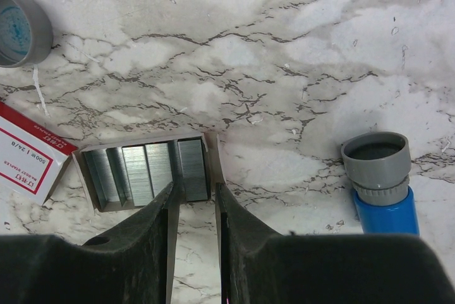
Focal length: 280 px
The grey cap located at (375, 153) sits 90 mm from the gripper's fingertips.
